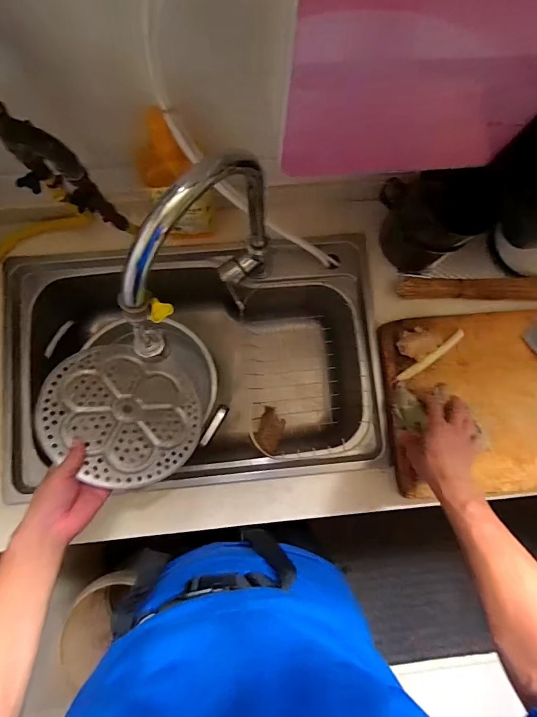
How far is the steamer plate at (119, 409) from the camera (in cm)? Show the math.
Endpoints: (34, 417), (204, 417)
Real size ≈ 27.2 cm
Apparent size = 204 − 34 = 170 px
Focal length ≈ 380 px
Distance from the camera = focal length × real size / apparent size = 380 × 27.2 / 170 = 60.8 cm
